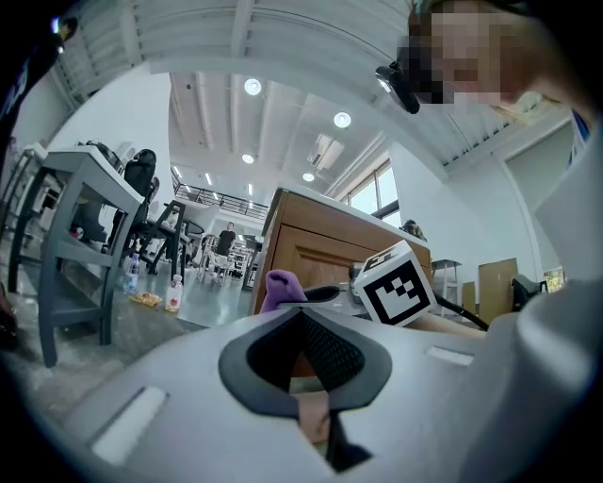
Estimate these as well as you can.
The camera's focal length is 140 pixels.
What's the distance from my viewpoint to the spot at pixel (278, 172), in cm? The camera is 682.0 cm from the spot at pixel (278, 172).
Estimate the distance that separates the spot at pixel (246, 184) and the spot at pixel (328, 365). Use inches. 303.9 in or so.
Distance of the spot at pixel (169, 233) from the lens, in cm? About 84.5 cm.
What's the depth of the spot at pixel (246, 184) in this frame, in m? The spot at pixel (246, 184) sits about 6.706 m away.
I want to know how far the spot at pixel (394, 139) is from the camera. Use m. Depth: 1.647 m.
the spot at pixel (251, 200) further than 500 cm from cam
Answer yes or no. Yes
